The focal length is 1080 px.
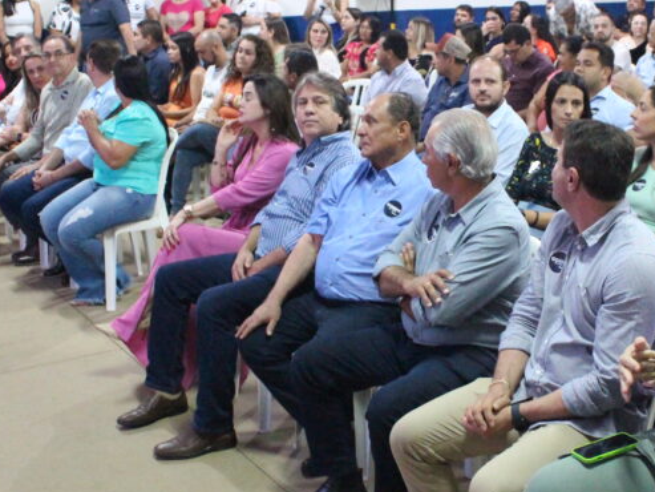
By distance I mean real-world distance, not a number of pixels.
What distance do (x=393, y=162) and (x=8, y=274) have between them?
2.87 m

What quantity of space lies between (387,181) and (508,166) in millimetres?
1201

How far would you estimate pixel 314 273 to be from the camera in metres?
3.38

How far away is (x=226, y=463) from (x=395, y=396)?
96 cm

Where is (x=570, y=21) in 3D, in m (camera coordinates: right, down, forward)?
(2.21, -2.04, 9.57)

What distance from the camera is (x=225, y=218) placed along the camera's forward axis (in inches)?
233

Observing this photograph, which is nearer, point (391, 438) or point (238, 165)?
point (391, 438)

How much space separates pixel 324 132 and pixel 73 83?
2287 millimetres

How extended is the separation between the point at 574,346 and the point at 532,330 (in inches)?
8.3

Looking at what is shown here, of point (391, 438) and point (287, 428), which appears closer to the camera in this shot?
point (391, 438)

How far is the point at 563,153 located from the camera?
2.30 meters

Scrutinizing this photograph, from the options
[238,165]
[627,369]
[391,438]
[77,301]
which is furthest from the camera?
[77,301]

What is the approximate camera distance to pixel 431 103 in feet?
20.2

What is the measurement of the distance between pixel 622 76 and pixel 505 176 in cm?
161

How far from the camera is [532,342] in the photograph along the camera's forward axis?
2.46 meters

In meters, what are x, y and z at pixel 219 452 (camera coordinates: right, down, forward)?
(-0.33, 0.65, 3.47)

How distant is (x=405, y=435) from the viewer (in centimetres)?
249

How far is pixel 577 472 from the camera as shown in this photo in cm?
205

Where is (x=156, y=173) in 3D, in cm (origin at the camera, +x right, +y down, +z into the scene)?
(-74, -32, 480)

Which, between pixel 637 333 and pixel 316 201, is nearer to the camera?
pixel 637 333

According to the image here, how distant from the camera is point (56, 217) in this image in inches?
195

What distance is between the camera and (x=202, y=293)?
11.5 feet

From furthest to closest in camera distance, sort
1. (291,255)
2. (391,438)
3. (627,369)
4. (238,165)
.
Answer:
1. (238,165)
2. (291,255)
3. (391,438)
4. (627,369)
